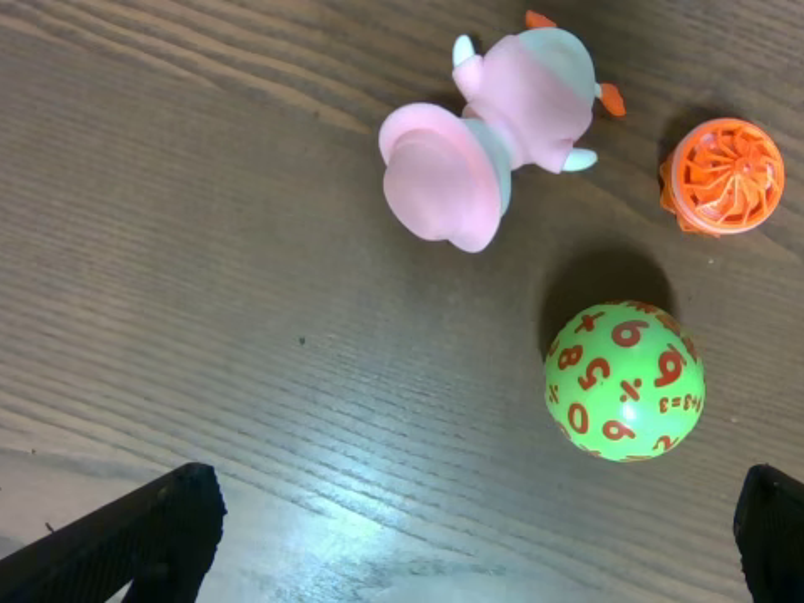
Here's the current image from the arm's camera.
Is the separation between the green ball located at (623,367) and the tool tip below 2.6 inches?
[a] Yes [b] No
Answer: b
